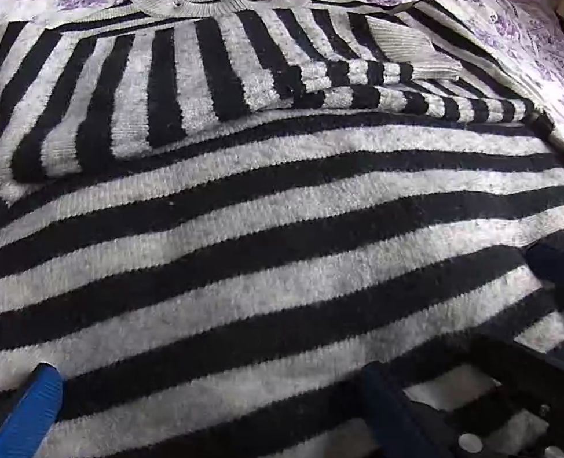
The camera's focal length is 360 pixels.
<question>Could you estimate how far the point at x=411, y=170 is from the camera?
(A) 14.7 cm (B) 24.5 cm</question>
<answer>A</answer>
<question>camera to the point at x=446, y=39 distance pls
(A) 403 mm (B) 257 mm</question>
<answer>B</answer>
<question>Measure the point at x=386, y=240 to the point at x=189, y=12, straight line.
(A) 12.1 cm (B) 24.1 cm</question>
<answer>B</answer>
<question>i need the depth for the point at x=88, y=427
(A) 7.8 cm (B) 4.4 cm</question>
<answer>A</answer>
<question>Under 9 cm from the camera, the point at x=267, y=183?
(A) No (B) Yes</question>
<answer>A</answer>
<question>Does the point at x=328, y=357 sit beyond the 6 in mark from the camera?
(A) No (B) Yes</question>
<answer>A</answer>
